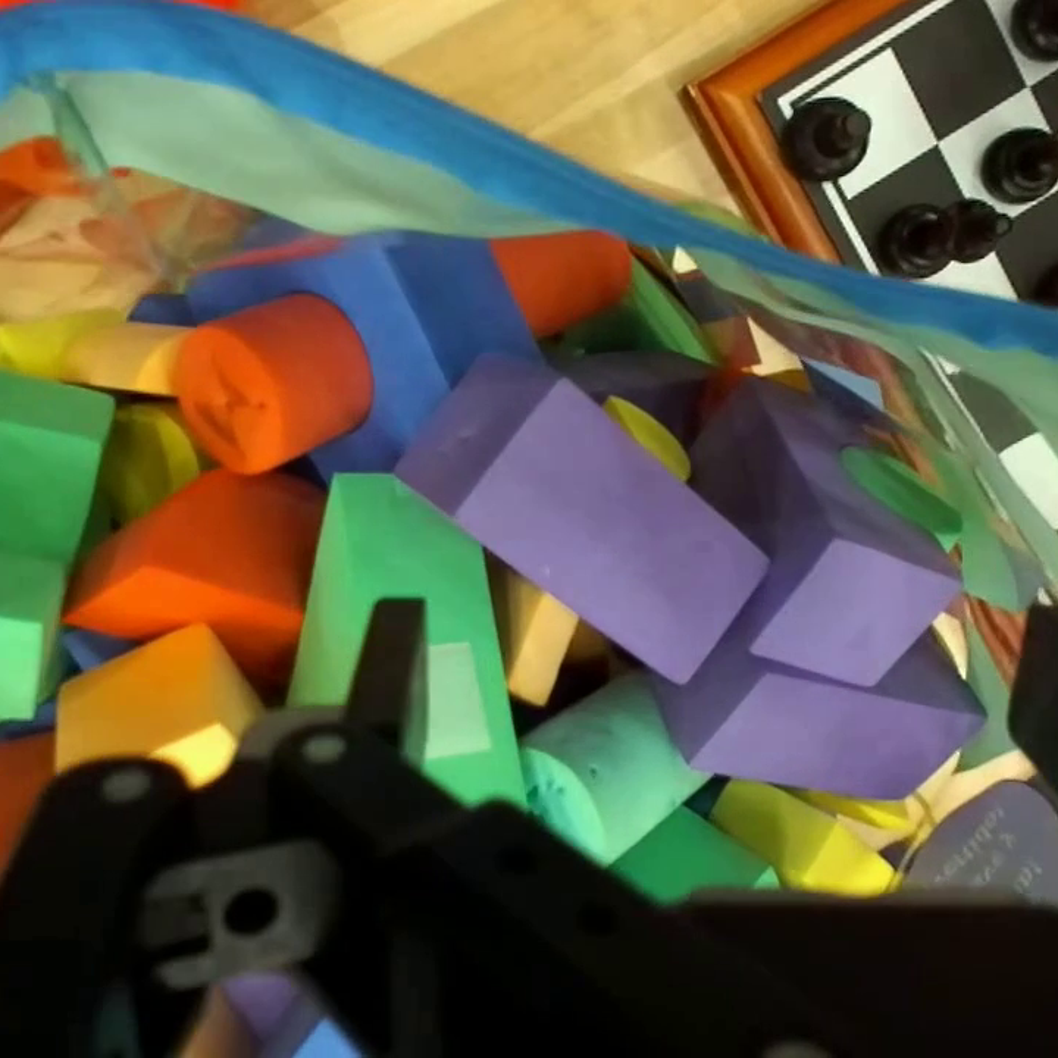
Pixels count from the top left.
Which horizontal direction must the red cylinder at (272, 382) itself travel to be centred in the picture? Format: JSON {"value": "right"}
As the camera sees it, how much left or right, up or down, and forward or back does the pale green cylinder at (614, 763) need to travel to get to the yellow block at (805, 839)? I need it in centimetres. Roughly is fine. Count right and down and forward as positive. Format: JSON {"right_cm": 5, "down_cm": 3, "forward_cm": 2}
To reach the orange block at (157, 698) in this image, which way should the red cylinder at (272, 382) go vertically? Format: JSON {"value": "down"}
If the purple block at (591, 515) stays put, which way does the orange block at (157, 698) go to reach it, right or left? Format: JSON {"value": "right"}
